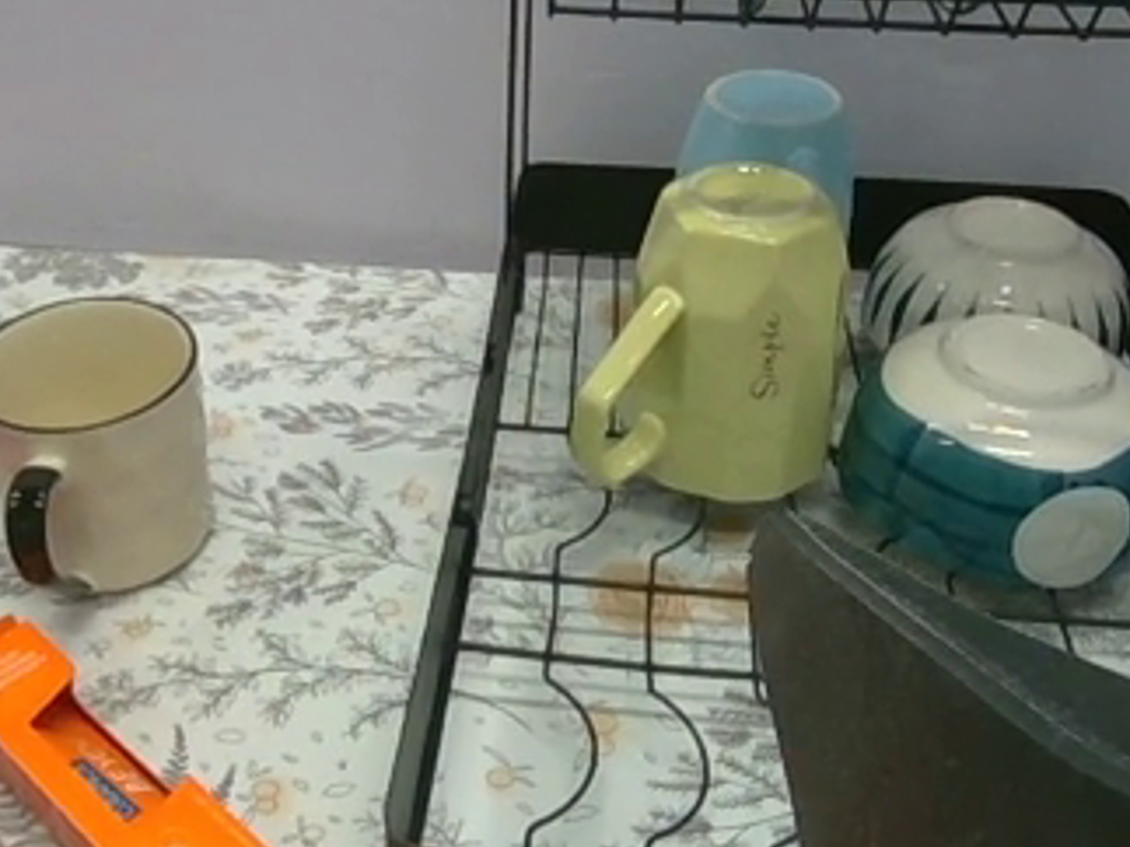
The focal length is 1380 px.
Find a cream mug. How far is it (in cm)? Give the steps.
Pixel: (82, 393)
Edge pixels: (73, 303), (103, 588)
Size in the image = √((103 - 73)² + (588 - 303)²) = 287 px
Real size ≈ 11.5 cm
Depth = focal length × real size / size in the image = 1380 × 11.5 / 287 = 55.3 cm
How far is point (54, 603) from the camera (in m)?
0.54
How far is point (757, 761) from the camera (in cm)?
45.5
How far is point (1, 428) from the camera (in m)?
0.49
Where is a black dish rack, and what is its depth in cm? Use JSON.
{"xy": [680, 827], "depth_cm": 43.6}
